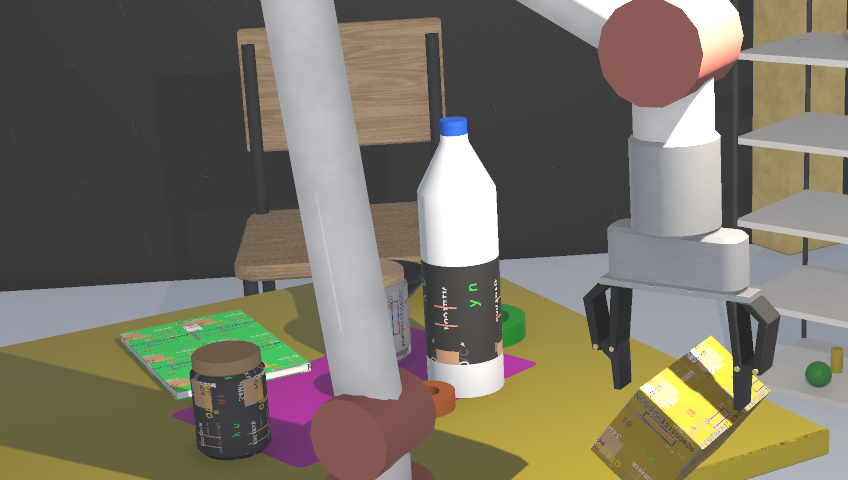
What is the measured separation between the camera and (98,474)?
1.523 m

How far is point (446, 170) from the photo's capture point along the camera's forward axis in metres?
1.610

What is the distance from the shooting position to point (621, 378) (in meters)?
1.226

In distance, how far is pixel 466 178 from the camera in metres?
1.608

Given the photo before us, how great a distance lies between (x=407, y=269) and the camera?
2.072 metres

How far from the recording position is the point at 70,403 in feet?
5.636

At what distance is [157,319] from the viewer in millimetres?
1996

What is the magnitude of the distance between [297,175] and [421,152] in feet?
9.517

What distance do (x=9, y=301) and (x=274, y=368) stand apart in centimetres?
260.8

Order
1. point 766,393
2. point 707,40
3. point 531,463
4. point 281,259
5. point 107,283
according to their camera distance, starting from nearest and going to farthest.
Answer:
point 707,40 → point 766,393 → point 531,463 → point 281,259 → point 107,283

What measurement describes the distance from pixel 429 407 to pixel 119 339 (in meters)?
0.676

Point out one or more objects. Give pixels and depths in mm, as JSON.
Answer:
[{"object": "book", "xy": [185, 336], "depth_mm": 1889}, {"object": "bottle", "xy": [460, 267], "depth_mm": 1623}]

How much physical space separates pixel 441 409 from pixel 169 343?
0.426m

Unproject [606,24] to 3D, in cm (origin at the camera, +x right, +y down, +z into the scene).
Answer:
(13.6, -16.1, 110.2)

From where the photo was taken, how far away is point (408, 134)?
310.7 centimetres

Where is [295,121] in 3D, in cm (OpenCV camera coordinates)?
(-11.2, -10.3, 129.0)

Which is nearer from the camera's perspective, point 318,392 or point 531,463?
point 531,463

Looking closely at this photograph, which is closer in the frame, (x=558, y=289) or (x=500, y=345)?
(x=500, y=345)
